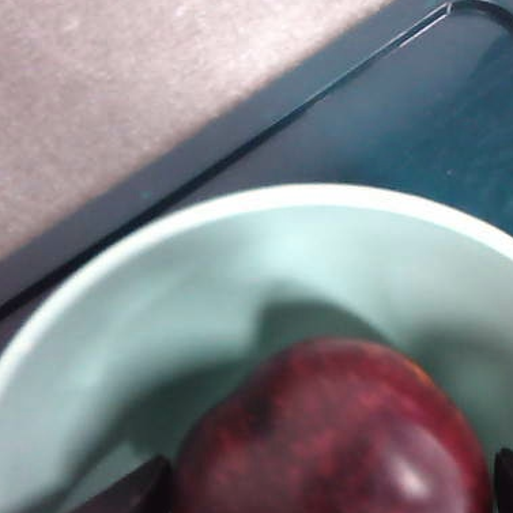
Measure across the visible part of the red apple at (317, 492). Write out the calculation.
Physical size ~ 5.3 cm
Edge pixels: (174, 492), (490, 492)
Size in pixels = 490 - 174 = 316 px
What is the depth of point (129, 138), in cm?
16.7
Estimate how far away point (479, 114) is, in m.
0.182
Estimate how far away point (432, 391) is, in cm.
10.8
